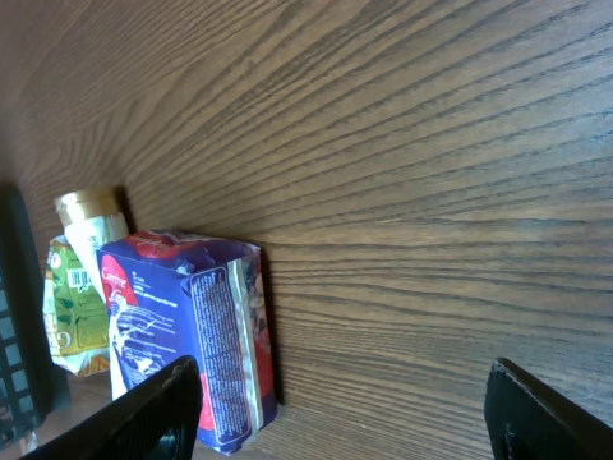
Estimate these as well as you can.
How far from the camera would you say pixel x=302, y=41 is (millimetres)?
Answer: 217
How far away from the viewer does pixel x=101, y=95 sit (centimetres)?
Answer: 38.1
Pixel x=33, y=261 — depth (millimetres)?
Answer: 598
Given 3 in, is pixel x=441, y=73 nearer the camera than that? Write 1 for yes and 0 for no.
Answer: 0
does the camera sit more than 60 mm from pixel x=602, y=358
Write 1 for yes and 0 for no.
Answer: 1
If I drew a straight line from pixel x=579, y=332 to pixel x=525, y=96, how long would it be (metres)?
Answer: 0.093
